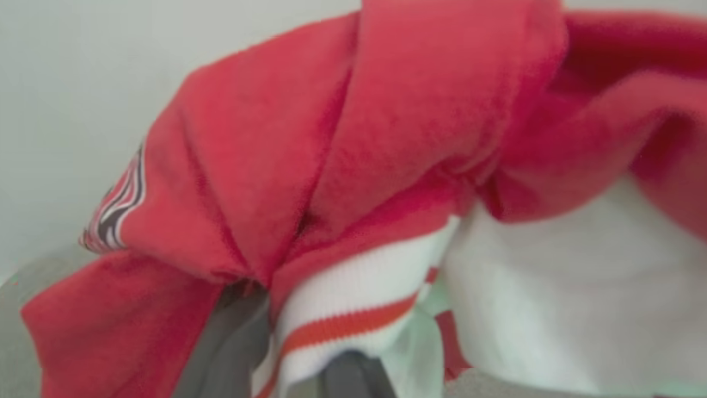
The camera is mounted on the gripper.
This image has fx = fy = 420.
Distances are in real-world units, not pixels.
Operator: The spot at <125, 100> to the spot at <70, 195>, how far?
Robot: 140 millimetres
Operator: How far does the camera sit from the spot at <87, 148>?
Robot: 425 millimetres
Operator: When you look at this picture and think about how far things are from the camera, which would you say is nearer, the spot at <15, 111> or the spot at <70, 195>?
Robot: The spot at <15, 111>
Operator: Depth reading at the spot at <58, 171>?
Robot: 424 millimetres
